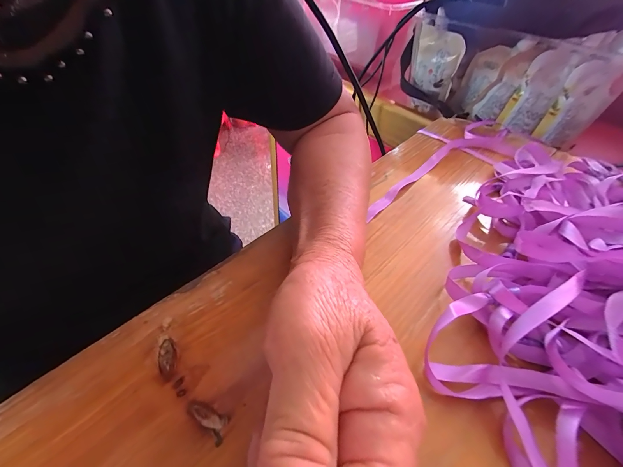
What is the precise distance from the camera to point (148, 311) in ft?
0.667

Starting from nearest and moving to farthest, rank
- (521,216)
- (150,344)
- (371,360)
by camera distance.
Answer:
(371,360), (150,344), (521,216)

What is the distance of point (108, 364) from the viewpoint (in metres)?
0.175

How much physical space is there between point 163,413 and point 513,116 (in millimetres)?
542

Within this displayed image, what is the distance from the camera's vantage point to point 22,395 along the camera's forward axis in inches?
6.44

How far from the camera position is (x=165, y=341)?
0.612ft

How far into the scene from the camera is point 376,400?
0.303 feet

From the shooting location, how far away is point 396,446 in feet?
0.282

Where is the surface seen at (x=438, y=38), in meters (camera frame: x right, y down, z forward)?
(0.192, -0.294, 0.453)

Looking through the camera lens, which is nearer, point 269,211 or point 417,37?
point 417,37

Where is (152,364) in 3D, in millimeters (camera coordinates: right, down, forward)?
(-93, 77, 176)

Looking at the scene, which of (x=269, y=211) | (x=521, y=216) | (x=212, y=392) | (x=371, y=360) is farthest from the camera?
(x=269, y=211)

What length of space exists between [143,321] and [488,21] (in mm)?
537

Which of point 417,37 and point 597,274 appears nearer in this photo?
point 597,274

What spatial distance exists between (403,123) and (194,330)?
0.444 meters

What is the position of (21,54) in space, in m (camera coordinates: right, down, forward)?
(-0.133, -0.082, 0.138)

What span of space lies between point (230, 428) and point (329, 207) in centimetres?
13.3

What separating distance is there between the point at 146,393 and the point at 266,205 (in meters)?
1.208

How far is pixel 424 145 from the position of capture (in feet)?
1.251

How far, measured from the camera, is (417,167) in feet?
1.092

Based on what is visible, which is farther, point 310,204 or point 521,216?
point 521,216

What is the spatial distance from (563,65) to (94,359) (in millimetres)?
565

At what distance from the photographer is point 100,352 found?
0.181 m
